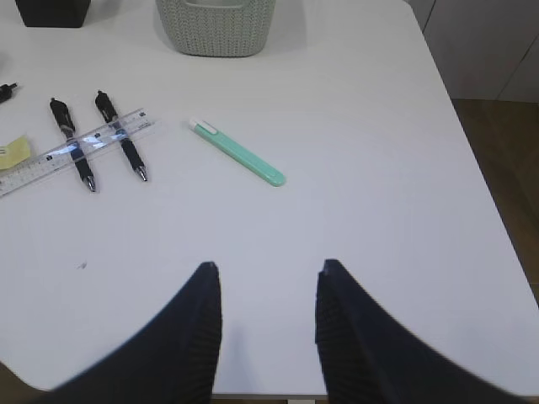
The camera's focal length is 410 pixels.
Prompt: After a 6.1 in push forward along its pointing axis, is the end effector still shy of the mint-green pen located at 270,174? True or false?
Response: true

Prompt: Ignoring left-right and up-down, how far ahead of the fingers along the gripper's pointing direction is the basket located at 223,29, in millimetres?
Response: 440 mm

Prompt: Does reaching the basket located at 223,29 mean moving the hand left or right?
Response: left

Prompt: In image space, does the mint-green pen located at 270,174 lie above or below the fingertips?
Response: above

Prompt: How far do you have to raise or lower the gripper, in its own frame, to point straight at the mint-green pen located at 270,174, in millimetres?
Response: down by 90 mm

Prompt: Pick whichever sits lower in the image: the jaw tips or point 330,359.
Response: point 330,359

